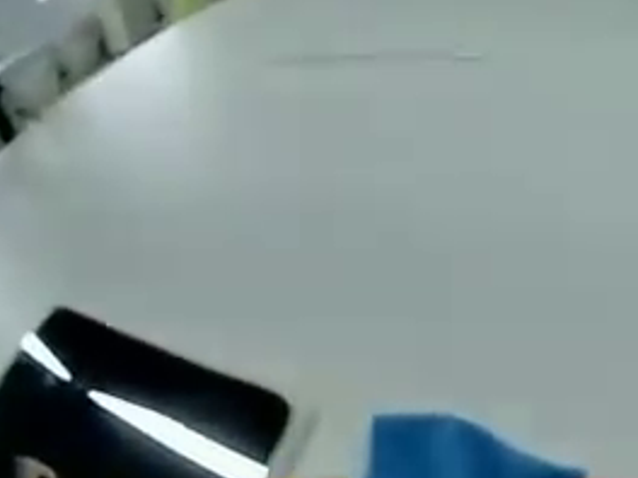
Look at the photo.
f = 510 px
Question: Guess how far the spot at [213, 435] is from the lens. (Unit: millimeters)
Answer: About 221 millimeters

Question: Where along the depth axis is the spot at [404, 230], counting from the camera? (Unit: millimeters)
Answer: About 297 millimeters

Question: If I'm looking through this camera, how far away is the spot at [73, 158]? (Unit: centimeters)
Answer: About 57 centimeters

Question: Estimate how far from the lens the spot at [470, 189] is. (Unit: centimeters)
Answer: About 31 centimeters

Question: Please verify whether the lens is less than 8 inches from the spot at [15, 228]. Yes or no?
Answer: No

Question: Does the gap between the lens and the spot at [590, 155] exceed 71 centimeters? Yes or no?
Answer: No

